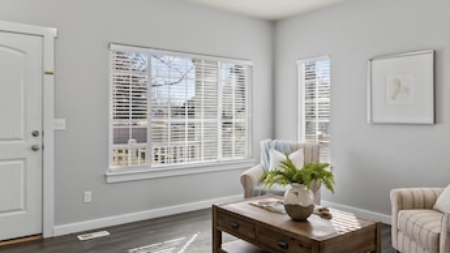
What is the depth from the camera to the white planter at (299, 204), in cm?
282.6
